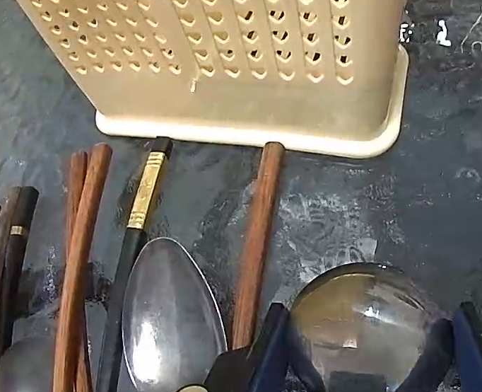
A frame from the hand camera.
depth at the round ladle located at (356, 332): 10.4 centimetres.
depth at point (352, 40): 10.8 centimetres.
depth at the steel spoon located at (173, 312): 11.9 centimetres.
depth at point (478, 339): 8.5 centimetres.
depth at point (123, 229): 16.4 centimetres.
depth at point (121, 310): 14.2 centimetres.
